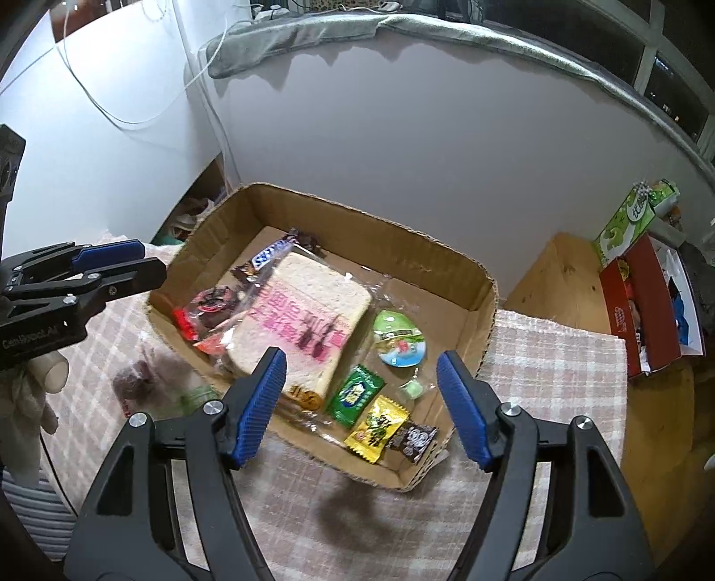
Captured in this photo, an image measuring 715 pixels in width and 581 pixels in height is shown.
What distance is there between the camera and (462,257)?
0.20m

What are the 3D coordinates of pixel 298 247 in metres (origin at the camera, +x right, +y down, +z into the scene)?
(-0.048, -0.028, 0.214)

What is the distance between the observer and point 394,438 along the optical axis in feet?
0.56

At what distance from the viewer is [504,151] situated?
47.7 centimetres

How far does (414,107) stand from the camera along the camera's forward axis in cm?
45.6

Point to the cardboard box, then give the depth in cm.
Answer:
[486,313], 18.6 cm

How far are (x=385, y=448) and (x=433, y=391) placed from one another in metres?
0.06

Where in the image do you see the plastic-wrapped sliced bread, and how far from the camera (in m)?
(304, 330), 0.193 m

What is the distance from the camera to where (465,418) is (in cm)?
7.9

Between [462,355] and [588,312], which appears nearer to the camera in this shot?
[462,355]

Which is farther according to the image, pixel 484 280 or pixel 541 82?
pixel 541 82

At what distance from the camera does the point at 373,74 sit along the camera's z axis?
41.5 centimetres

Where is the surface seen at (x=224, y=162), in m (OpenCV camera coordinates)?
(-0.391, -0.351, 0.679)

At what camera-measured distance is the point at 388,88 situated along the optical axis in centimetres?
43.5

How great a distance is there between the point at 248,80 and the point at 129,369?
600 millimetres

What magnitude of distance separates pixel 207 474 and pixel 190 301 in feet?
0.77

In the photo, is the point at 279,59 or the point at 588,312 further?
the point at 588,312

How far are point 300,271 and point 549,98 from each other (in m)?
0.54

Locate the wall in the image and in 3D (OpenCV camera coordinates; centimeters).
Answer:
(425, 130), at (13.7, -31.5, 49.7)

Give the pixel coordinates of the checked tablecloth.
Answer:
(349, 505)

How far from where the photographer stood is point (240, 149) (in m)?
0.64
